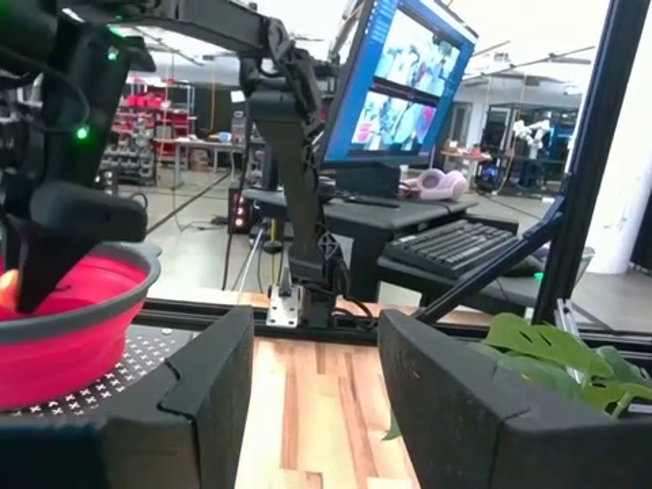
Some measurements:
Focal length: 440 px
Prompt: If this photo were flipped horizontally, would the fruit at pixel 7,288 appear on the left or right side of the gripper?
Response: right

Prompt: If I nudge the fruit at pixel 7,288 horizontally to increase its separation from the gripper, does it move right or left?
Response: left

